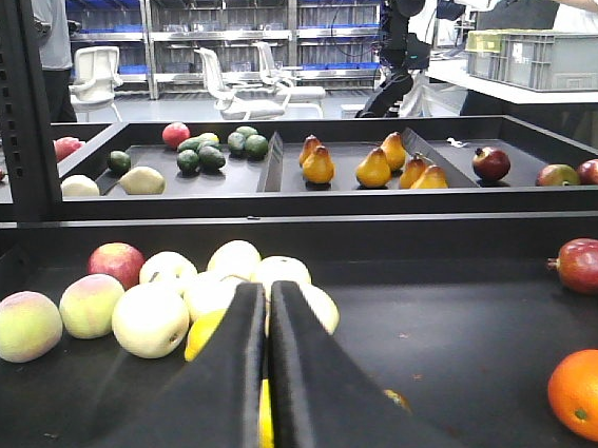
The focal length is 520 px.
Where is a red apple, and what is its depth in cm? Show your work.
Position in the image: (175, 132)
Endpoints: (165, 142), (185, 125)
Apparent size = √((185 − 165)² + (142 − 125)²) = 26 px
Real size ≈ 7.7 cm
Depth = focal length × real size / apparent size = 520 × 7.7 / 26 = 154.0 cm
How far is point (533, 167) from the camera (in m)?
1.300
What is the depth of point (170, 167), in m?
1.368
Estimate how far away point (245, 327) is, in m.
0.093
